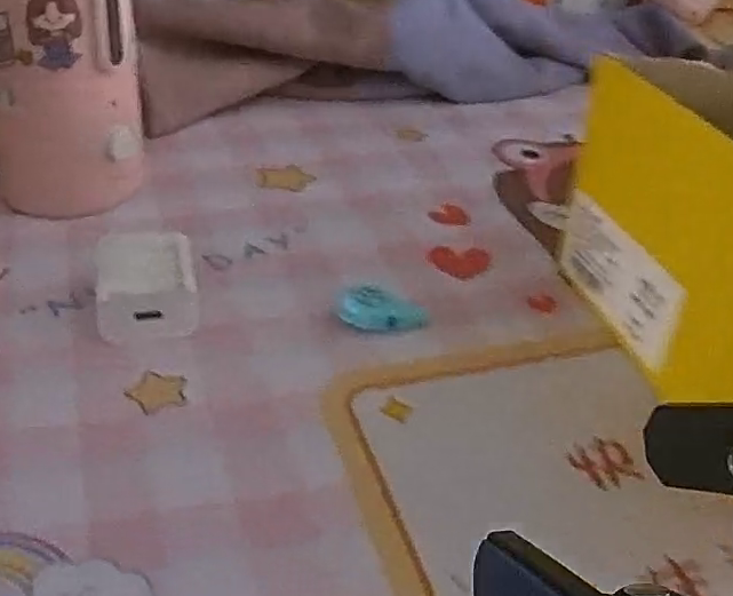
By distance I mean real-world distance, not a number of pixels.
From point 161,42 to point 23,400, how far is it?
0.320 m

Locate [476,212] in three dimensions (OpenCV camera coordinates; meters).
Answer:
(0.064, -0.049, 0.488)

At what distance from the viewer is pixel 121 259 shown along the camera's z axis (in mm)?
372

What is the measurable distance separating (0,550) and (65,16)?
26.2 cm

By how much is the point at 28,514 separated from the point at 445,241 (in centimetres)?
26.5

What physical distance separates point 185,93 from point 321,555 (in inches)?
14.51

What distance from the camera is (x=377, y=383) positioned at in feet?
1.171

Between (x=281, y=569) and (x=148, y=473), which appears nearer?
(x=281, y=569)

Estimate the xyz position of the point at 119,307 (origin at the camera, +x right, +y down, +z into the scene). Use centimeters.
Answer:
(-10.6, 0.4, 35.6)

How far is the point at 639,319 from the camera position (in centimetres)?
37.7

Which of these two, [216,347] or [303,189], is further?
[303,189]

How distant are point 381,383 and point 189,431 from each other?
0.084 meters

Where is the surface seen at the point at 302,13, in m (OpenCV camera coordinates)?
(-0.041, -0.203, 0.585)

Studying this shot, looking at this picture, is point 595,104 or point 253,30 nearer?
point 595,104

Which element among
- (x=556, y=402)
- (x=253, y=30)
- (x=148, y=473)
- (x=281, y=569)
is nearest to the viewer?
(x=281, y=569)

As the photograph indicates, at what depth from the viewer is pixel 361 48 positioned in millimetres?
587

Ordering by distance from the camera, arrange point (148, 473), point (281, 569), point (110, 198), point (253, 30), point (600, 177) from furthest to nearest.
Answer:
1. point (253, 30)
2. point (110, 198)
3. point (600, 177)
4. point (148, 473)
5. point (281, 569)

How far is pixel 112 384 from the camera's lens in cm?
34.2

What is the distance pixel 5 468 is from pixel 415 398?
0.547 ft

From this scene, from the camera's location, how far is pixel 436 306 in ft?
1.334

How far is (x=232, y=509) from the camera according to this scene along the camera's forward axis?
293 mm

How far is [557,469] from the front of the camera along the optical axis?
0.323 meters

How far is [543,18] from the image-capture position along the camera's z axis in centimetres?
67.5
